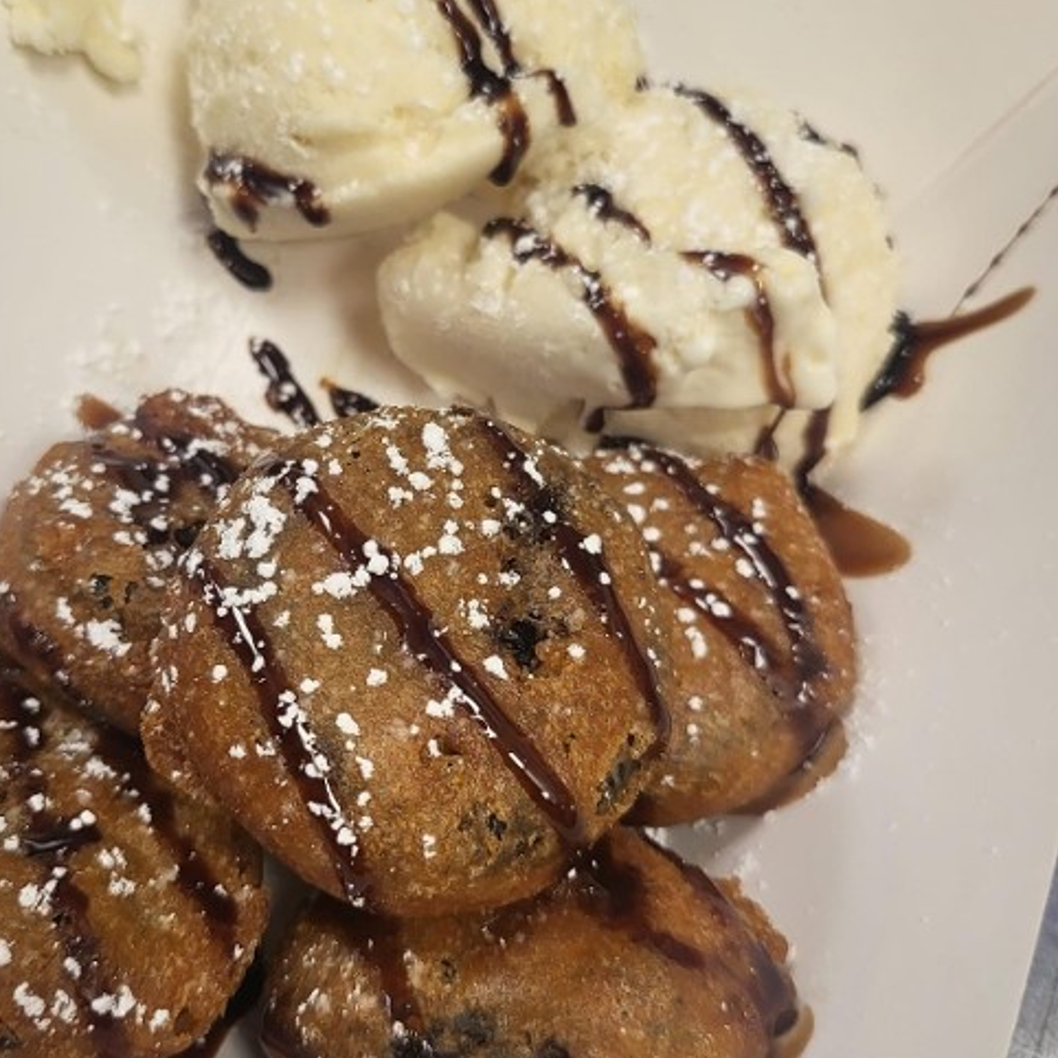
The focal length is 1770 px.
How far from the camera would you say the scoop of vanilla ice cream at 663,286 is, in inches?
Roughly 9.1 in from the viewpoint.

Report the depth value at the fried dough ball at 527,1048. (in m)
0.192 m or so.

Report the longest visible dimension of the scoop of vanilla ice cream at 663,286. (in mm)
Roughly 69 mm.

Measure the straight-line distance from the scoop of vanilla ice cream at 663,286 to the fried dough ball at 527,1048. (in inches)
3.8 in or so.

